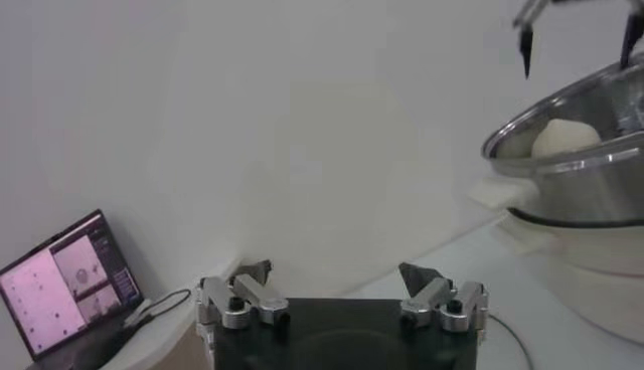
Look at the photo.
Operator: Let me know the depth of the point at <329, 173>.
Robot: 0.703 m
Operator: how far behind the steamer @ <574, 171>, depth-wise, is the point at <183, 69>?
Robot: 0.400 m
Operator: What's the z-distance of the laptop @ <69, 287> from the camera?
Robot: 0.751 m
Operator: How far from the camera would you say the point at <124, 69> is?
Robot: 0.687 m
Operator: How much distance separates the camera from the point at <97, 160>?
Robot: 0.733 m
Operator: Is the camera more than 0.3 m away from the point at <344, 150>?
Robot: Yes
